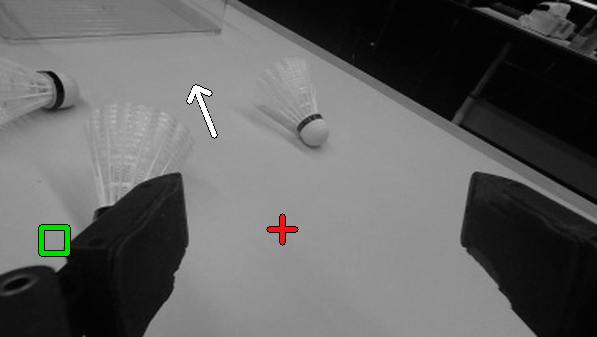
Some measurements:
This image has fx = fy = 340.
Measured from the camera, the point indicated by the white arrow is 34.2 cm away.
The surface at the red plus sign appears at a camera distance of 23.1 cm.
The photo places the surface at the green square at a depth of 17.7 cm.
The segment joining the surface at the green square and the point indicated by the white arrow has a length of 20.6 cm.
